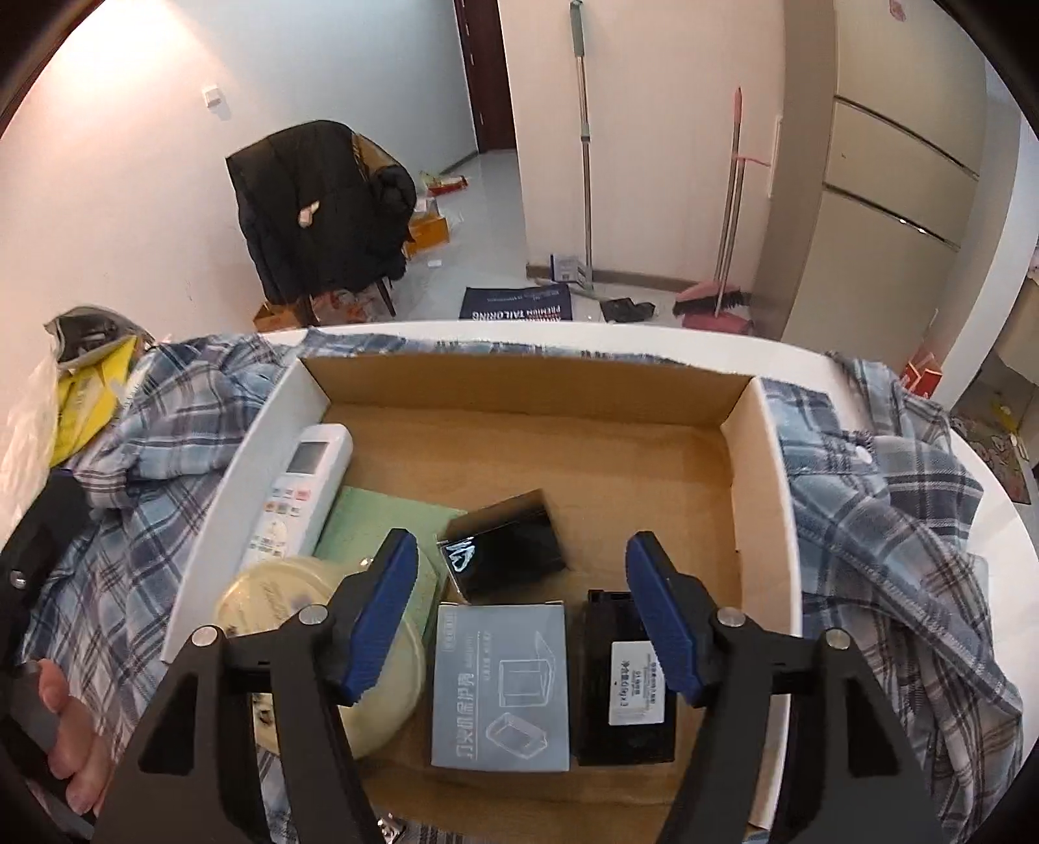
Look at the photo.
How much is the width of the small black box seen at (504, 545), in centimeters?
The small black box seen at (504, 545): about 4.1cm.
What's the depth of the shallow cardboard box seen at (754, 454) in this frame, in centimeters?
It's 14.8cm away.
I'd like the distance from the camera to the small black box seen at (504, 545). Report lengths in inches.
Roughly 5.4in from the viewpoint.
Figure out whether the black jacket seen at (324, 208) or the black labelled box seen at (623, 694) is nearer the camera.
The black labelled box is closer.
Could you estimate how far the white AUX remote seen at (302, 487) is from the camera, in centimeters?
Depth: 17.1cm.
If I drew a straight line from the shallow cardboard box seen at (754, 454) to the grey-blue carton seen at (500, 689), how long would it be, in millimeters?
Straight line: 135mm.
